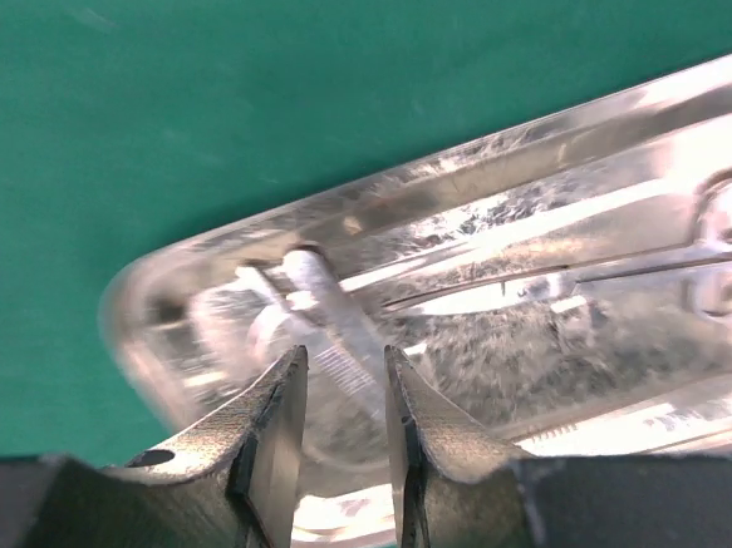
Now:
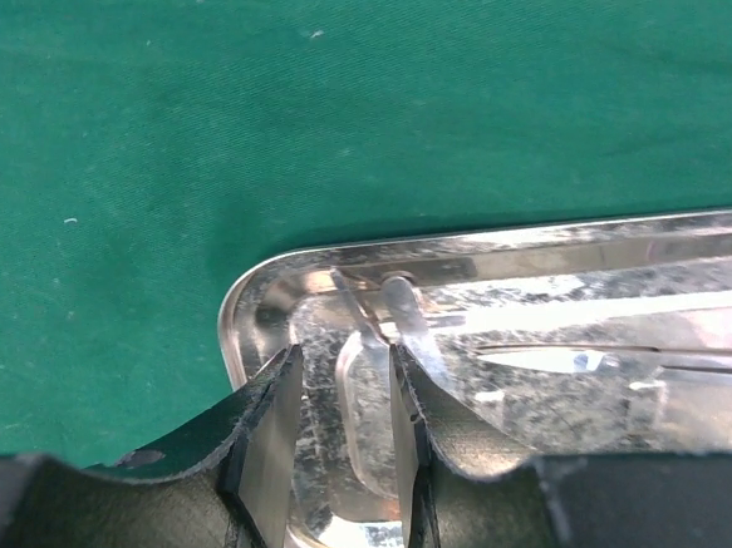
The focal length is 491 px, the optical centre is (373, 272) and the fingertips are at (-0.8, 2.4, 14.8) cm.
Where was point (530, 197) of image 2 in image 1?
[378, 139]
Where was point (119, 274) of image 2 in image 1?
[4, 311]
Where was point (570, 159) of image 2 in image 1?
[405, 89]
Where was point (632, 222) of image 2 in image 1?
[495, 140]
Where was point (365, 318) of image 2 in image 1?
[272, 296]
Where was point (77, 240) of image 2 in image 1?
out of view
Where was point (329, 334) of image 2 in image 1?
[238, 319]
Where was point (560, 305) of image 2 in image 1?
[454, 243]
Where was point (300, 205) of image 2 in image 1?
[151, 201]
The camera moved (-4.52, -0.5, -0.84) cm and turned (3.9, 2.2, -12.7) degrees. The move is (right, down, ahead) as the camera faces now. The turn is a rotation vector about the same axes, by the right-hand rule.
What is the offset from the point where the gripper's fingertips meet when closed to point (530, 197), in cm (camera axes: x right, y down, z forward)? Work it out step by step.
In image 1: (378, 139)
Lens distortion: small
Without the rotation = (378, 139) rotated by (-3.9, -2.2, 12.7) degrees = (384, 176)
Parallax in x = 384 − 530 = -146 px
Pixels from centre = 384 − 373 = 11 px
Depth = (focal length × move right − pixels from centre × move ahead) / parallax = (491 × (-4.52) − 11 × (-0.84)) / (-146) = (-2219.32 − (-9.24)) / (-146) = -2210.08 / (-146) = 15.1 cm
Right of the camera = (x − centre x) × depth / focal length = (530 − 373) × 15.1 / 491 = 4.8 cm
Down from the camera = (y − centre y) × depth / focal length = (197 − 272) × 15.1 / 491 = -2.3 cm
From the fingertips = (right, down, depth) − fingertips = (4.8, -2.3, 15.1) − (-0.8, 2.4, 14.8) = (5.6, -4.7, 0.3) cm
If I closed now, would that point be between the fingertips? no
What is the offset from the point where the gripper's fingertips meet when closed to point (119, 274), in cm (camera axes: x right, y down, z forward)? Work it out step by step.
In image 1: (4, 311)
Lens distortion: small
Without the rotation = (4, 311) rotated by (-3.9, -2.2, 12.7) degrees = (-30, 259)
Parallax in x = -30 − 119 = -149 px
Pixels from centre = -30 − 373 = -403 px
Depth = (focal length × move right − pixels from centre × move ahead) / parallax = (491 × (-4.52) − (-403) × (-0.84)) / (-149) = (-2219.32 − 338.52) / (-149) = -2557.84 / (-149) = 17.2 cm
Right of the camera = (x − centre x) × depth / focal length = (119 − 373) × 17.2 / 491 = -8.9 cm
Down from the camera = (y − centre y) × depth / focal length = (274 − 272) × 17.2 / 491 = 0.1 cm
From the fingertips = (right, down, depth) − fingertips = (-8.9, 0.1, 17.2) − (-0.8, 2.4, 14.8) = (-8.1, -2.3, 2.4) cm
If I closed now, would that point be between the fingertips? no
